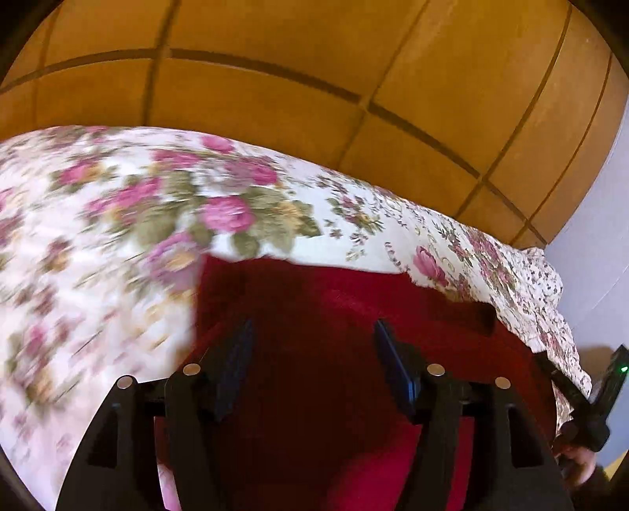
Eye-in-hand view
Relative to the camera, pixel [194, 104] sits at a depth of 32.2 centimetres.
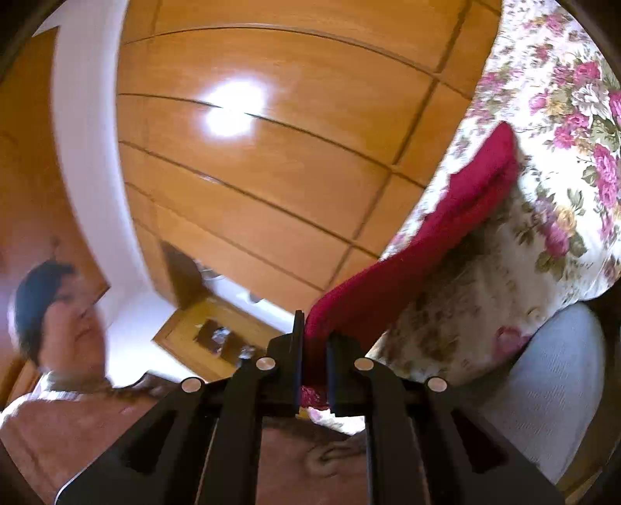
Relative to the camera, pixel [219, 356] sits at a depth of 261.4 centimetres.
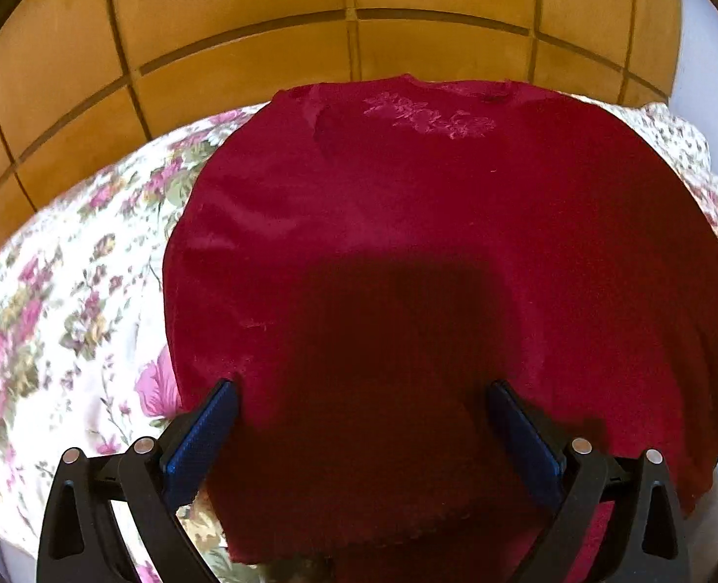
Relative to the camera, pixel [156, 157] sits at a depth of 29.4 centimetres.
